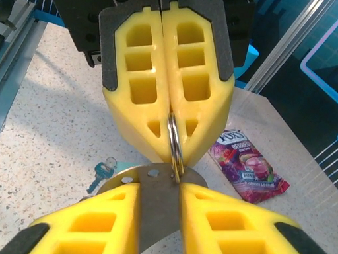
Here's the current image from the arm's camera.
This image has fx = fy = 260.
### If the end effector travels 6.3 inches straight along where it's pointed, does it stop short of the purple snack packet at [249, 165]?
Yes.

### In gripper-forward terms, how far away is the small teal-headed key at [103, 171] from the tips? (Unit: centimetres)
Looks like 20.2 centimetres.

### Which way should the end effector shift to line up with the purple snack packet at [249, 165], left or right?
Right, I think.

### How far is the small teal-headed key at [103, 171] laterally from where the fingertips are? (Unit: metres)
From here, 0.074 metres to the left.

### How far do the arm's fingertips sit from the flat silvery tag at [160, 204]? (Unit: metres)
Around 0.009 metres, I'd say.

